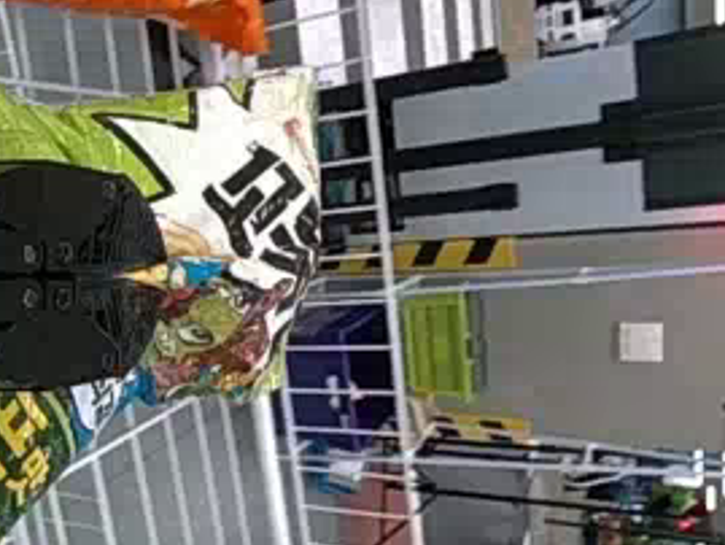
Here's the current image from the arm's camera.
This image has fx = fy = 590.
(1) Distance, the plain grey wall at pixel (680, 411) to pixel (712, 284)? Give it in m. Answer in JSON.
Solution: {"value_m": 0.40}
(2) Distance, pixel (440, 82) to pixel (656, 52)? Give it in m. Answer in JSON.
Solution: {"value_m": 0.50}
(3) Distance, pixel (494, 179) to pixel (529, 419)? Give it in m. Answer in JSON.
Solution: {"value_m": 0.82}
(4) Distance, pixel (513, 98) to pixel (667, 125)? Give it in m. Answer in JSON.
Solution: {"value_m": 0.82}
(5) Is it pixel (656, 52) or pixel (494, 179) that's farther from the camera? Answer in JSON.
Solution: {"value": "pixel (494, 179)"}
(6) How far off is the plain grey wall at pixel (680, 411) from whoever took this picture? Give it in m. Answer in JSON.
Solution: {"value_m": 1.80}
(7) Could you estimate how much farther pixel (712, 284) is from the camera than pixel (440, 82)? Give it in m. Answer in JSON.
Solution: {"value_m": 0.27}
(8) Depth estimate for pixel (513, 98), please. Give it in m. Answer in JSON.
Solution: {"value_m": 1.81}
